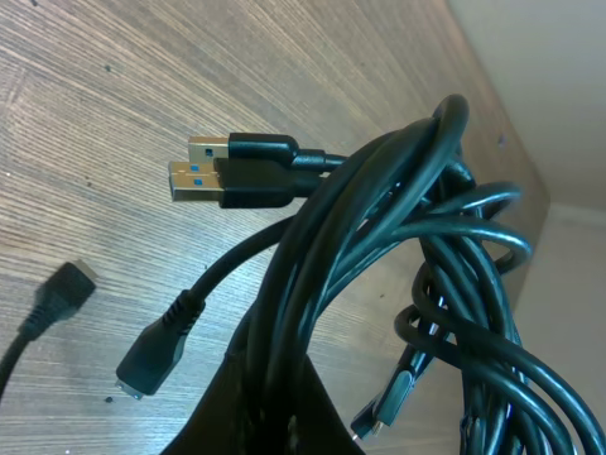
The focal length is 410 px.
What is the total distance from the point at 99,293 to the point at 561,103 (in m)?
0.600

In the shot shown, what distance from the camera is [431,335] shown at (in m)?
0.129

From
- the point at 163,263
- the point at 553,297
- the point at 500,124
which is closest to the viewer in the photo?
the point at 163,263

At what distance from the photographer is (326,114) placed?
35.4 cm

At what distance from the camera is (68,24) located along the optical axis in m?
0.202

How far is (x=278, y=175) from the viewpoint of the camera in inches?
4.35

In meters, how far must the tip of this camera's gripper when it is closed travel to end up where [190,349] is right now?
0.225

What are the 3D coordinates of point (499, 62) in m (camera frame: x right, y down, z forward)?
(0.242, -0.204, 0.527)

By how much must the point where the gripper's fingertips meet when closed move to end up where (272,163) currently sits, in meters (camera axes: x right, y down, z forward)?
(0.000, -0.051, 0.017)

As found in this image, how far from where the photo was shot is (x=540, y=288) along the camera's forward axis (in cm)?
83.9

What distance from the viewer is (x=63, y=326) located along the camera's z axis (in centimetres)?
22.9

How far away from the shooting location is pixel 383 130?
0.417m

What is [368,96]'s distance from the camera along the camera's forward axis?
39.0cm

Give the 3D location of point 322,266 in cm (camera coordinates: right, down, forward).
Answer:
(0.4, 0.8, 8.2)

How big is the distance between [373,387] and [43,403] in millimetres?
378

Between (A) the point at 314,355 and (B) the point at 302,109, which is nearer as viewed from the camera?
(B) the point at 302,109

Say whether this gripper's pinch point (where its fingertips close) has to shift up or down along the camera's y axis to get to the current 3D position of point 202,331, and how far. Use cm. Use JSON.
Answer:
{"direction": "down", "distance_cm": 4.5}

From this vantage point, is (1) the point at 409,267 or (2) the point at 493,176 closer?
(1) the point at 409,267

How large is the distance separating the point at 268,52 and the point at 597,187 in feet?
2.310

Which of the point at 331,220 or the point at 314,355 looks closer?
the point at 331,220

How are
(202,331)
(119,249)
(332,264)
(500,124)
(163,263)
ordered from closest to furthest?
(332,264) < (119,249) < (163,263) < (202,331) < (500,124)

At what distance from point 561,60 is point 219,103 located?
42.2 centimetres

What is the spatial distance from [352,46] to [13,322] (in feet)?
1.073

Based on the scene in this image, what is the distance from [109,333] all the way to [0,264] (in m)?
0.078

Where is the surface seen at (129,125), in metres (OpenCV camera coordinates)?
(-0.103, -0.060, 0.235)

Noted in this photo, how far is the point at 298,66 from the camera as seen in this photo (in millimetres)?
320

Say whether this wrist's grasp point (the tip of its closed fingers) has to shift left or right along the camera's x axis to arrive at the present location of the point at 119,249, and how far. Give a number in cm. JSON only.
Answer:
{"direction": "left", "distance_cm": 10.5}
